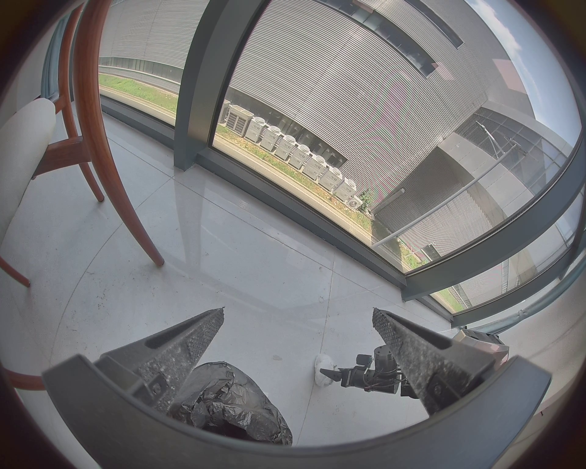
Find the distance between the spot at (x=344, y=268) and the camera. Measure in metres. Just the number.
0.748

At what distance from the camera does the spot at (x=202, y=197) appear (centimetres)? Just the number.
54.5

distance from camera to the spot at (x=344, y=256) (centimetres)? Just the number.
79.0

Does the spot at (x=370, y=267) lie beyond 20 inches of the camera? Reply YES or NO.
YES

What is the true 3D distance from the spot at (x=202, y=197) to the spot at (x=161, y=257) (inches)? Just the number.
11.0

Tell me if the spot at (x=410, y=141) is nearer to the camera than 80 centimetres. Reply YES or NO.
YES

